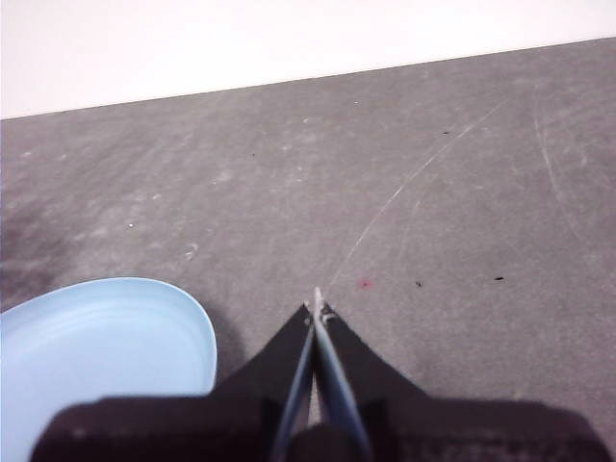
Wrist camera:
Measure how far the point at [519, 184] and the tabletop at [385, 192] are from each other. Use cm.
Roughly 11.5 cm.

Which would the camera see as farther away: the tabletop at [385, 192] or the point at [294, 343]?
The tabletop at [385, 192] is the more distant one.

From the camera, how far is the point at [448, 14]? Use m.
The camera is 0.677 m from the point at [448, 14].

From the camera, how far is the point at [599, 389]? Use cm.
22.0 cm.

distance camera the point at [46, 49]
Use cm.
It's 75.8 cm away.

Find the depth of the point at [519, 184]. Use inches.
It's roughly 14.9 in from the lens.

